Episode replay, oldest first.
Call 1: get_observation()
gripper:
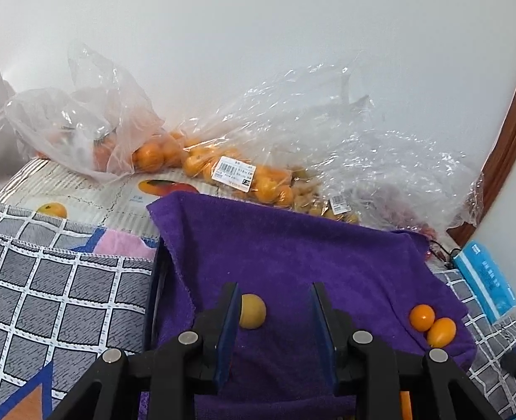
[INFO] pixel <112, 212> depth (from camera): 248 mm.
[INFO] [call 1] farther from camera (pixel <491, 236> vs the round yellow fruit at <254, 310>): Pixel <491, 236>.
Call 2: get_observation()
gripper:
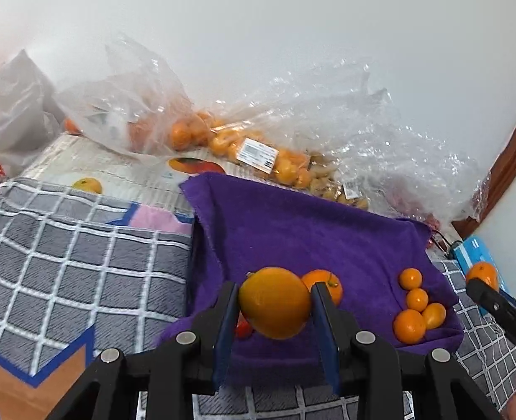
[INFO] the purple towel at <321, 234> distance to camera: 324 mm.
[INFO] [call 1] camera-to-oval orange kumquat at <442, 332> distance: 199 mm.
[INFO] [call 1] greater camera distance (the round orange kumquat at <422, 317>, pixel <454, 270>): Pixel <454, 270>.
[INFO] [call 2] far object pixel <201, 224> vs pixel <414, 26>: Pixel <414, 26>.
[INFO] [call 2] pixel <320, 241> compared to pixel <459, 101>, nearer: Pixel <320, 241>.
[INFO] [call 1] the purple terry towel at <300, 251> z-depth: 288 mm.
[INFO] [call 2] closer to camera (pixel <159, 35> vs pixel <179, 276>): Pixel <179, 276>.
